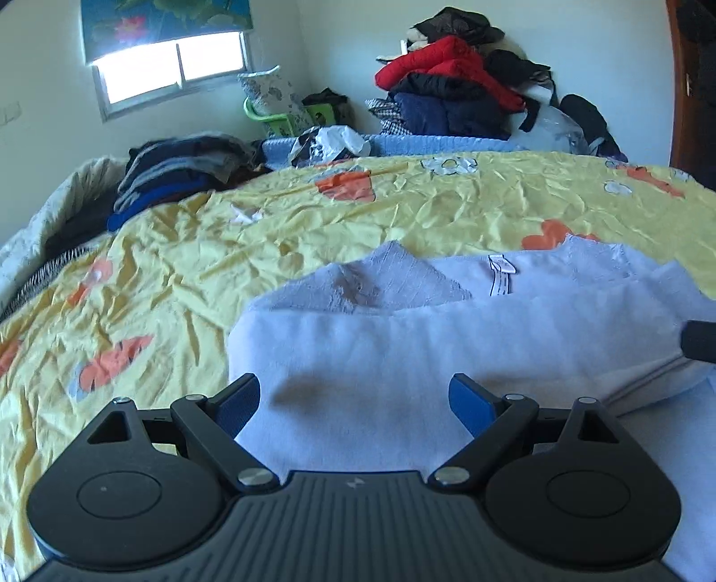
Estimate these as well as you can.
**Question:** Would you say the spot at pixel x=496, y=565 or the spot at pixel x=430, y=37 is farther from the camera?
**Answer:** The spot at pixel x=430, y=37.

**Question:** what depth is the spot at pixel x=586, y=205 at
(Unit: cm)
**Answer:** 34.1 cm.

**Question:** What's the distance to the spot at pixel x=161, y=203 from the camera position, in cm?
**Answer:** 50.7 cm.

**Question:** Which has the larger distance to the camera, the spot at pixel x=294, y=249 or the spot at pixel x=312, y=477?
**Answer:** The spot at pixel x=294, y=249.

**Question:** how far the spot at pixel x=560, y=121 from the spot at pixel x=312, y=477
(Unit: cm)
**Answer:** 170.6 cm.

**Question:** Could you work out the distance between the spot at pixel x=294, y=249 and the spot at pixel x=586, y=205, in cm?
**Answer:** 36.4 cm.

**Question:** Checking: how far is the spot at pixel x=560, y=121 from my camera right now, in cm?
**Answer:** 117.9 cm.

